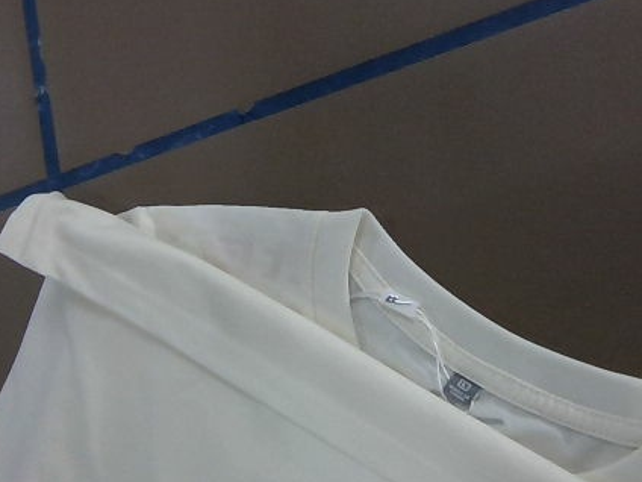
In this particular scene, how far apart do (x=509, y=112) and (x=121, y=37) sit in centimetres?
23.6

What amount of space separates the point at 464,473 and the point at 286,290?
123 millimetres

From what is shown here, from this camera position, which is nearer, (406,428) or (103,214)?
(406,428)

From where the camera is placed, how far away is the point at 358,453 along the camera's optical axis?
0.336 m

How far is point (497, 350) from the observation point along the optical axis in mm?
315

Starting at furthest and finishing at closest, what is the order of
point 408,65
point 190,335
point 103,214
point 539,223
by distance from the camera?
point 103,214, point 190,335, point 408,65, point 539,223

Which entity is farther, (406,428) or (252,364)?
(252,364)

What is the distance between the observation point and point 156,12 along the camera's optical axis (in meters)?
0.415

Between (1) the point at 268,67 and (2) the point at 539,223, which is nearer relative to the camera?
(2) the point at 539,223

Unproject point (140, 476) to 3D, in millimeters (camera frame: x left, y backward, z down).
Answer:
(95, -381, 124)

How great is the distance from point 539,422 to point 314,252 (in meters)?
0.134

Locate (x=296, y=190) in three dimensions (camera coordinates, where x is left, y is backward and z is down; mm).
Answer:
(13, -365, -26)

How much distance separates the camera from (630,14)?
0.308 m

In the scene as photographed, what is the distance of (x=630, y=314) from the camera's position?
0.966ft

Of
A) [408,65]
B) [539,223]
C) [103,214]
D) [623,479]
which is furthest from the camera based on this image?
[103,214]

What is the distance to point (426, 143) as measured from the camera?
1.114 ft

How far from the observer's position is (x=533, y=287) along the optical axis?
31.2cm

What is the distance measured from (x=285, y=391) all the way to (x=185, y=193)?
0.122 m

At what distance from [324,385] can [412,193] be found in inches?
4.09

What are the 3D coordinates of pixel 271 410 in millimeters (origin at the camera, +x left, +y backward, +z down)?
(24, -357, 85)

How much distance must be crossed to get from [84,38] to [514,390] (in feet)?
1.058

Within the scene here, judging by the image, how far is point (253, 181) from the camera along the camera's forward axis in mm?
375

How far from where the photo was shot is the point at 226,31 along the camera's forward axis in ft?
1.292
